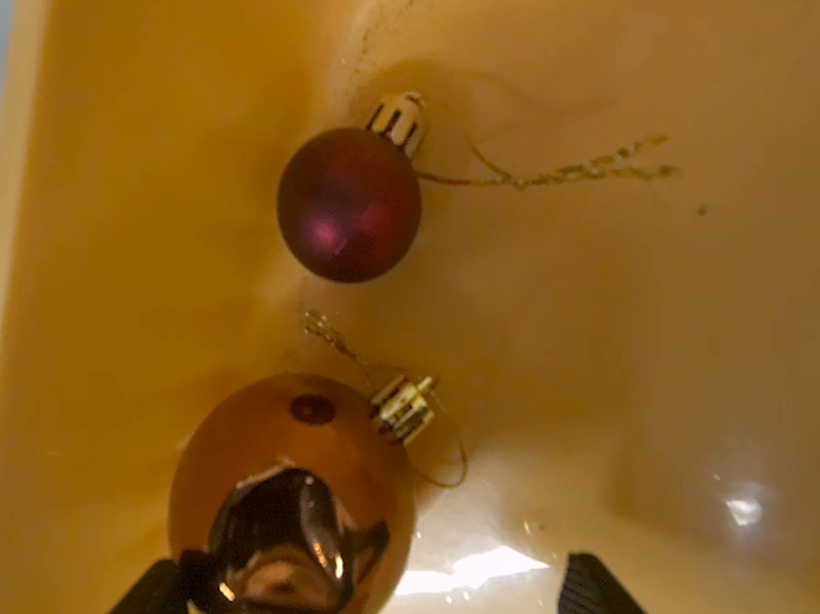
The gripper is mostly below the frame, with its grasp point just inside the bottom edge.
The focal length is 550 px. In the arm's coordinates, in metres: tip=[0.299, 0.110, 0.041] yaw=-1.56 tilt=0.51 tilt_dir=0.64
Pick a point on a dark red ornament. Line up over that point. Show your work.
Dark red ornament: at (348, 204)
Going straight down, the gripper lands at: (367, 593)
Offset right in the picture ~ -0.006 m
Offset up in the picture ~ 0.063 m
Picture right, in the arm's axes = (cos(yaw), sin(yaw)) = (cos(-1.56), sin(-1.56)) = (0.011, -1.000)
Picture up, in the arm's axes = (-sin(yaw), cos(yaw)) = (1.000, 0.011)
Move = offset right * picture right + offset up * picture up = -0.006 * (0.011, -1.000) + 0.063 * (1.000, 0.011) = (0.063, 0.007) m
Goal = tip + move = (0.299, 0.110) + (0.063, 0.007) = (0.362, 0.117) m
Distance to move = sqrt(0.063**2 + 0.007**2) = 0.063 m
Lined up before moving (within 0.02 m)? 0.063 >= 0.02, so no
